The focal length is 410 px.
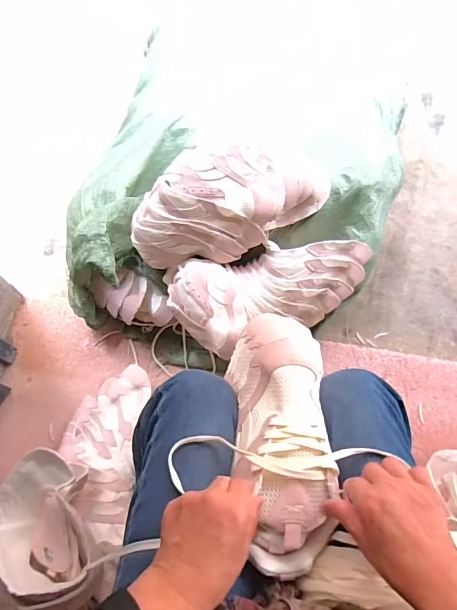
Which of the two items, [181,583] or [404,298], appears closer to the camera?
[181,583]

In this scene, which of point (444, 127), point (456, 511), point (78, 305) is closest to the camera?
point (456, 511)

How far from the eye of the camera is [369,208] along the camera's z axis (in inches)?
33.82

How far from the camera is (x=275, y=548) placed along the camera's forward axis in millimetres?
411

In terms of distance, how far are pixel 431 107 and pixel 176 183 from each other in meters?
1.09

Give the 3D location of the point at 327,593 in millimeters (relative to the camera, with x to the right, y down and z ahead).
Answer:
(92, 270, 384)

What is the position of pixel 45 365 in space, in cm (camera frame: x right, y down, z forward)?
(-42.5, 14.0, 95.4)

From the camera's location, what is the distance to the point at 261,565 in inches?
15.62

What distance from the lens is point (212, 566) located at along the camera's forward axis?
30.6 cm

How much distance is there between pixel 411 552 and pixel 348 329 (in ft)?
2.31

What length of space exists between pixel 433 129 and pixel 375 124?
55.5cm

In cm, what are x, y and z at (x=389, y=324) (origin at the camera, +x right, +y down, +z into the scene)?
(38.8, 4.8, 99.3)

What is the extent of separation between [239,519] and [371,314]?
0.78 m

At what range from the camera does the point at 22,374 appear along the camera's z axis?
94.7 centimetres

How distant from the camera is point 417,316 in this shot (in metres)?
1.00

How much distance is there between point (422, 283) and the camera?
105.5 cm

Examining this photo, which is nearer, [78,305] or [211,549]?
[211,549]

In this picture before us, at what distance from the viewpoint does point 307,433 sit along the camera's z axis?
417mm

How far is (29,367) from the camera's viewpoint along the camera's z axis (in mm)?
955

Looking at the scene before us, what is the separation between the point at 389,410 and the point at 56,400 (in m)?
0.73

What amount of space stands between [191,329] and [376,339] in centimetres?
45.9

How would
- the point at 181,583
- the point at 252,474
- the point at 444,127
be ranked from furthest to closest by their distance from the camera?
the point at 444,127 > the point at 252,474 > the point at 181,583

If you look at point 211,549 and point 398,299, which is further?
point 398,299
